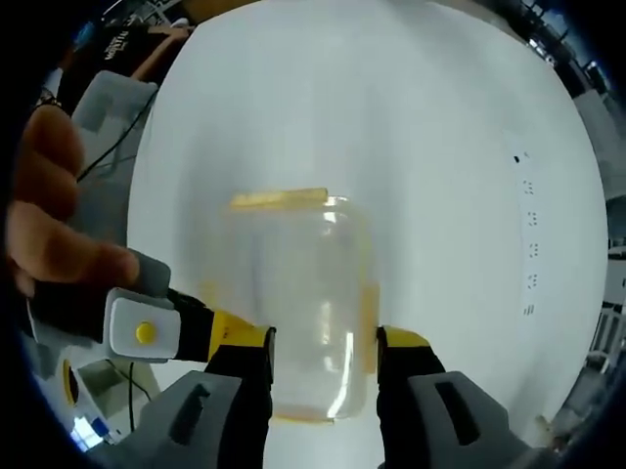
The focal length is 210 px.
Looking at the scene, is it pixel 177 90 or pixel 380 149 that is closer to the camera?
pixel 380 149

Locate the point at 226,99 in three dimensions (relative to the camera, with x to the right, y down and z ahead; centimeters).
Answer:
(-12.6, -18.5, 20.9)

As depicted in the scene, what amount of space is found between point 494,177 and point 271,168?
0.844 ft

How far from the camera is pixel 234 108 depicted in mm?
207

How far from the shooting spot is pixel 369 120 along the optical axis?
0.622 ft

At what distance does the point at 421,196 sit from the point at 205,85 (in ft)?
1.101

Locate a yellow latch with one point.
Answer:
[279,199]

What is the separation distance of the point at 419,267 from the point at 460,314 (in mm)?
78

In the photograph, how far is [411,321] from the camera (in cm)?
17.9

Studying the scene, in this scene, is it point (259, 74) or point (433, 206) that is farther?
point (259, 74)

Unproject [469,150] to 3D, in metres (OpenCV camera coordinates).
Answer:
(0.171, -0.100, 0.178)

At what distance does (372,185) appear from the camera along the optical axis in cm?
18.8

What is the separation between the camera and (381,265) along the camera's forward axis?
0.183m

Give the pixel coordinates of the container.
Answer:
[298, 313]

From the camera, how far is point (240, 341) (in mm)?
85

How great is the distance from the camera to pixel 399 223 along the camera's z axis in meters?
0.184

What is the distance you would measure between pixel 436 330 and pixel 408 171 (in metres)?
0.167

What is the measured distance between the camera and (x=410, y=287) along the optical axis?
7.13 inches
